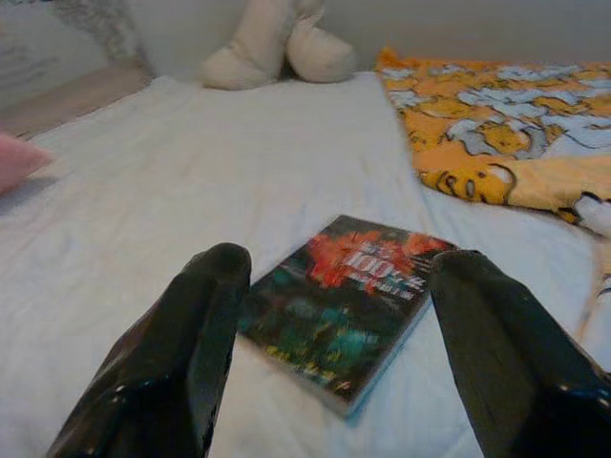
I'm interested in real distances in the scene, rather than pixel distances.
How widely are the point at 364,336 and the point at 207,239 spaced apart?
0.230 metres

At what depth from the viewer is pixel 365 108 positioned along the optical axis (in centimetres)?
88.7

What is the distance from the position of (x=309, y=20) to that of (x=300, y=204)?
0.851m

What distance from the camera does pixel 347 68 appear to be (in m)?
1.156

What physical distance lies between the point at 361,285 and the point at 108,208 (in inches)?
15.04

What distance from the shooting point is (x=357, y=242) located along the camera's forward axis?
0.418 metres

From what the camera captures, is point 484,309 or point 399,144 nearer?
point 484,309

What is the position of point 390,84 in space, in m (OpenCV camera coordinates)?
(0.223, -0.396, 1.061)

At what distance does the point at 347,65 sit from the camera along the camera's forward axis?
45.17 inches

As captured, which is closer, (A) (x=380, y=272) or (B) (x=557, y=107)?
(A) (x=380, y=272)

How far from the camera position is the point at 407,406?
0.280 meters

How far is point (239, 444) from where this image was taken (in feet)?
0.896

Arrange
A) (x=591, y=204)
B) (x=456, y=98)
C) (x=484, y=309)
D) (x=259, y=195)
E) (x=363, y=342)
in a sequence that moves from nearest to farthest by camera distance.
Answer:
(x=484, y=309) < (x=363, y=342) < (x=591, y=204) < (x=259, y=195) < (x=456, y=98)

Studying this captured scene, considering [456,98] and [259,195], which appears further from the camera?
[456,98]

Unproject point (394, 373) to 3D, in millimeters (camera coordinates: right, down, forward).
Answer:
(65, 109, 296)

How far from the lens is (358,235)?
42.9 centimetres

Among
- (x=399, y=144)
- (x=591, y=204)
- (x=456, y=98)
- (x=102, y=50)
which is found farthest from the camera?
(x=102, y=50)

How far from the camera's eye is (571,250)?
1.285ft

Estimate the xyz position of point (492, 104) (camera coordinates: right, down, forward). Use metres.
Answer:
(0.394, -0.270, 0.838)

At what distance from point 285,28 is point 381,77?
31.5 centimetres

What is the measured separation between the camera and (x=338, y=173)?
0.597 meters

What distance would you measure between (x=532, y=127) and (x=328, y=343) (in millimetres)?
606

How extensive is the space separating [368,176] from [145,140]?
1.574 ft
